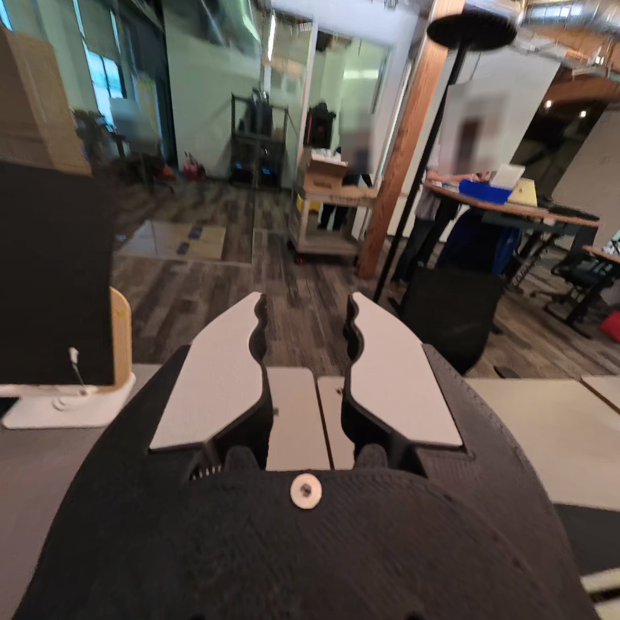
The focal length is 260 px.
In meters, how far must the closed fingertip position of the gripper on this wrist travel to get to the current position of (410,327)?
1.183

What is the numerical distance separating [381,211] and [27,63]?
128.00 inches

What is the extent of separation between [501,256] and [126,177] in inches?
241.13

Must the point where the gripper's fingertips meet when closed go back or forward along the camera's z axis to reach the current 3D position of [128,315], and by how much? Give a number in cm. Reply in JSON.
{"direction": "forward", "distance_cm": 40.0}

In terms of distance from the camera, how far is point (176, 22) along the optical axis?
4.952 m

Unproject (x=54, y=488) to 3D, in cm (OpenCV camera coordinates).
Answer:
(-50.5, 35.4, 51.5)

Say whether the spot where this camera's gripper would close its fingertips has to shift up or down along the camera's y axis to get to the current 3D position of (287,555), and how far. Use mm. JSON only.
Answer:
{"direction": "down", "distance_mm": 47}

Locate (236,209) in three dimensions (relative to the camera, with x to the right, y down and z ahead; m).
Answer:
(-1.366, -1.873, 4.860)

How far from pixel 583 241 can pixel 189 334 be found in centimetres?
454.5

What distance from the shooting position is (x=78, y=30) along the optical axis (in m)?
4.566

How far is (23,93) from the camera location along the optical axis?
6.903 feet

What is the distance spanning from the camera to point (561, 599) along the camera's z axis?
0.041 meters

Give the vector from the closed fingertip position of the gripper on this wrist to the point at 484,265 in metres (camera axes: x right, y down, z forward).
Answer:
(1.750, -0.439, 2.465)

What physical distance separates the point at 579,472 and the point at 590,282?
356.1 centimetres

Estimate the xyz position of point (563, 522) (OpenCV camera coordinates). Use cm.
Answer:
(63.4, 53.1, 65.0)

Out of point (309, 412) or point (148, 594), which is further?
point (309, 412)

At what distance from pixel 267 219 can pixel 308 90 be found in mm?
1983

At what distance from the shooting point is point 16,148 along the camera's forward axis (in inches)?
91.13

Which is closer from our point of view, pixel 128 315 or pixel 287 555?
pixel 287 555

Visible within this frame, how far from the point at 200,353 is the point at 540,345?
3580mm

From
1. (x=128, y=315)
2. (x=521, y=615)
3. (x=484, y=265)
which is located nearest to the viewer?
(x=521, y=615)

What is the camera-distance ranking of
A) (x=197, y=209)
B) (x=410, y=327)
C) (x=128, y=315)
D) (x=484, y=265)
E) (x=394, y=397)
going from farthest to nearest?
(x=197, y=209) > (x=484, y=265) > (x=410, y=327) > (x=128, y=315) > (x=394, y=397)

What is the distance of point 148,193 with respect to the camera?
4689 millimetres

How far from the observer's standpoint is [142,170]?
4.907 metres

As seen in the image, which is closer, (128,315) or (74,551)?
(74,551)

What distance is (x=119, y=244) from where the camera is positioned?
2.938m

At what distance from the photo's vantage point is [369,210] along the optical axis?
14.610 feet
